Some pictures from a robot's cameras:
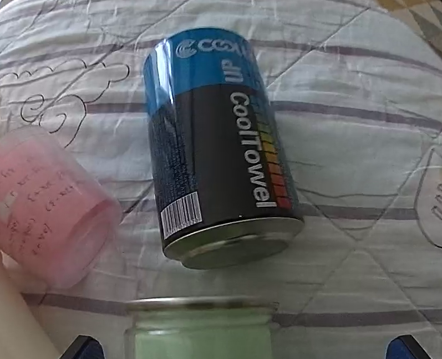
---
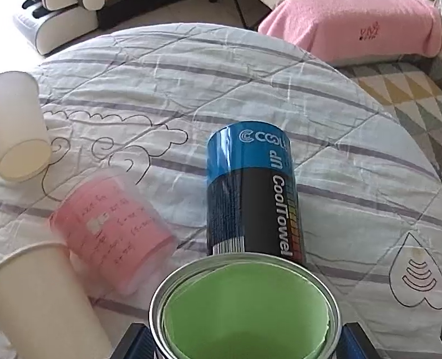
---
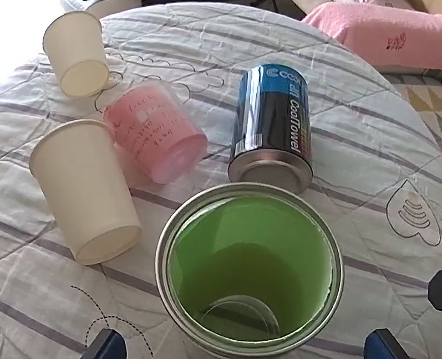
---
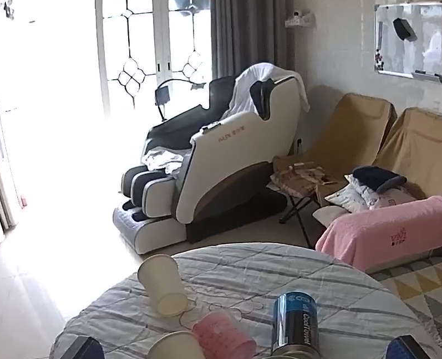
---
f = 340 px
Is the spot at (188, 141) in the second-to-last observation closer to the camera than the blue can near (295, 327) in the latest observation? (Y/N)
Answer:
Y
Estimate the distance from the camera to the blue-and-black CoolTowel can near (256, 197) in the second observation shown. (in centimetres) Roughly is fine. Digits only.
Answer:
21
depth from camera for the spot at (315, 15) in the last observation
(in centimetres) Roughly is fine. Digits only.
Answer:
240
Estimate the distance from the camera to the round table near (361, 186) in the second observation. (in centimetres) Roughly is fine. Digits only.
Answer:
29
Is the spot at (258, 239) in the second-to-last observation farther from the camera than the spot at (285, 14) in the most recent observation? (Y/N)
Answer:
N
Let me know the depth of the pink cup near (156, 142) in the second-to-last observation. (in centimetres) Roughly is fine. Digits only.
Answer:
25
